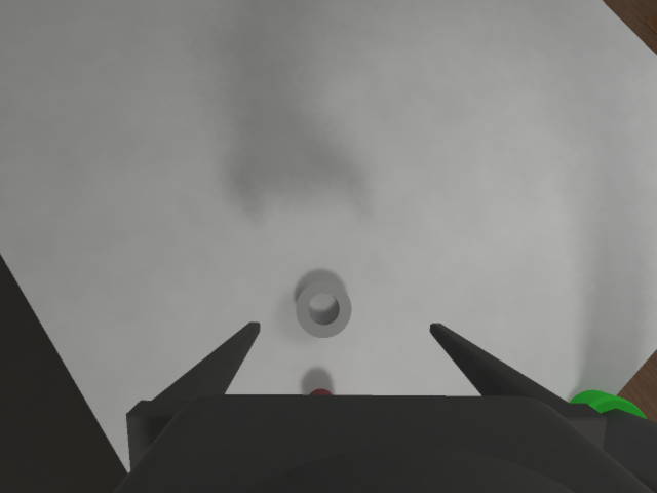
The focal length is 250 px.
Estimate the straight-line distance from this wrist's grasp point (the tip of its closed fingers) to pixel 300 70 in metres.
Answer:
0.336

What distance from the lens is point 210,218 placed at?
0.282m

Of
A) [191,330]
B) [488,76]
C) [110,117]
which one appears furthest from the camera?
[488,76]

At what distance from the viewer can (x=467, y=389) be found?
0.896ft

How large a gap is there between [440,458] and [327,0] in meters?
0.494

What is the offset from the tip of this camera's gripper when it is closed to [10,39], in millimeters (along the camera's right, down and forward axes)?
(-389, -294, 155)

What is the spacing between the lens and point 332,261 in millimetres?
286

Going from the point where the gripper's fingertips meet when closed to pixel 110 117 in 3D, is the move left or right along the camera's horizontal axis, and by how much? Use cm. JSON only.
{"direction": "left", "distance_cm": 26.4}

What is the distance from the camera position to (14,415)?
418mm

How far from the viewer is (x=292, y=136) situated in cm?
31.0

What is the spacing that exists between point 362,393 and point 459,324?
133mm

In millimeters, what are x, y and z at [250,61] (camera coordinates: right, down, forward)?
(-100, -240, 324)

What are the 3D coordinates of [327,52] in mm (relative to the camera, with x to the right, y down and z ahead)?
(-1, -260, 338)

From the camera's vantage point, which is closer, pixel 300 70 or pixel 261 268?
pixel 261 268

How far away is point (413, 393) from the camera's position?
0.876 ft

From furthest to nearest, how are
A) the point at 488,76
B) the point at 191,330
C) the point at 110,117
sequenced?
the point at 488,76, the point at 110,117, the point at 191,330

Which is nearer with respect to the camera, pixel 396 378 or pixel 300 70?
pixel 396 378

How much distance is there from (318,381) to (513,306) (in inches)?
9.50

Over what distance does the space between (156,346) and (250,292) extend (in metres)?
0.105

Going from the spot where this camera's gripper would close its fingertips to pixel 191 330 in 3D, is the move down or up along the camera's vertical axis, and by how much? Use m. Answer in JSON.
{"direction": "down", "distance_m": 0.039}

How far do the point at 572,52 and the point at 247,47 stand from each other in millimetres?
476

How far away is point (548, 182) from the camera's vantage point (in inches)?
13.06

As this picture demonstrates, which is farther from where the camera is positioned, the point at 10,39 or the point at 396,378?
the point at 10,39

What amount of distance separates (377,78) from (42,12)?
0.424m

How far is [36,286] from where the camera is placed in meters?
0.253

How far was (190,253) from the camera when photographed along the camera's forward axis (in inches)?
10.74

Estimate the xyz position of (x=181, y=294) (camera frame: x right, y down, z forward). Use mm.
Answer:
(-155, 50, 264)
